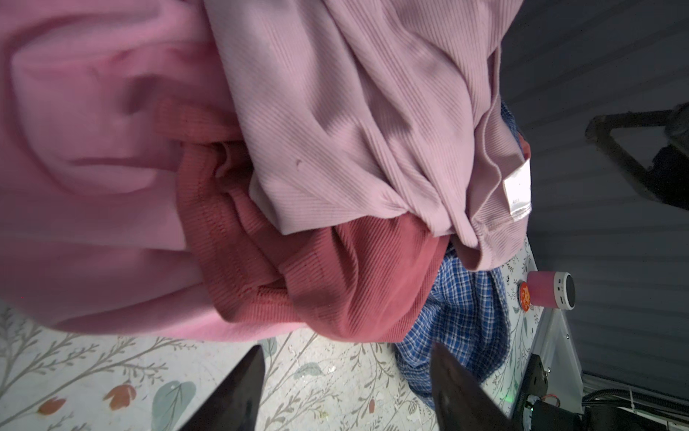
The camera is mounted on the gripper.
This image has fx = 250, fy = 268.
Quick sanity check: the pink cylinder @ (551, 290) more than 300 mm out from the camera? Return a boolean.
true

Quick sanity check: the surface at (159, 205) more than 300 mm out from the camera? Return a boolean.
false

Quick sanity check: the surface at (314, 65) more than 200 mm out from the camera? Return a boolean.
false

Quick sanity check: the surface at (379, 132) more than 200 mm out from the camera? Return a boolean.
false

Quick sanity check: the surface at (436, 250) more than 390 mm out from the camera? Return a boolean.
false

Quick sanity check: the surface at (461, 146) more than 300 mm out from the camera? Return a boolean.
false

